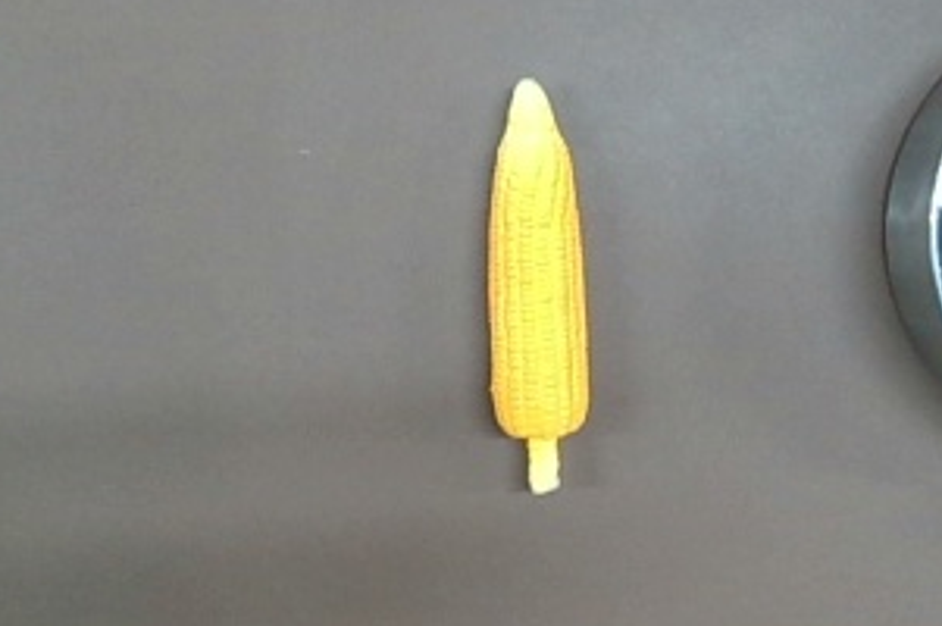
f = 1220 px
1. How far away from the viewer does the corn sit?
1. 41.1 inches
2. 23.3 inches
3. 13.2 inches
2
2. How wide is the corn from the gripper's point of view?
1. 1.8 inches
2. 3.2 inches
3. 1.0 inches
1
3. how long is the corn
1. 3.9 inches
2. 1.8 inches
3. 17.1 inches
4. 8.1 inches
4
